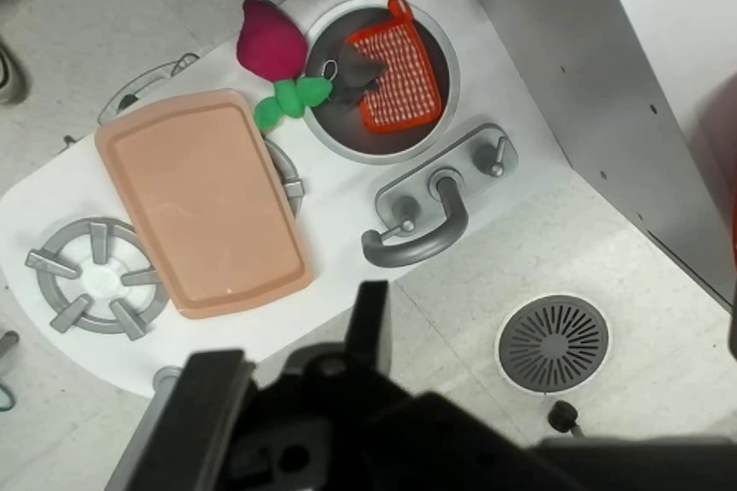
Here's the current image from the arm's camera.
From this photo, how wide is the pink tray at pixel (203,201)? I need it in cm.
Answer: approx. 14.9 centimeters
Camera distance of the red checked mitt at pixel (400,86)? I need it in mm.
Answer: approx. 642 millimeters
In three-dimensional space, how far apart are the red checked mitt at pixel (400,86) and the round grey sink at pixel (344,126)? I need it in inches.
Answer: approx. 2.8 inches
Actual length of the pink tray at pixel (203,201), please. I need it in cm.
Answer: approx. 22.5 centimeters
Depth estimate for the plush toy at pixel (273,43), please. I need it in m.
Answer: approx. 0.574 meters
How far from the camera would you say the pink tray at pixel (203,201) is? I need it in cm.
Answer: approx. 62.6 centimeters
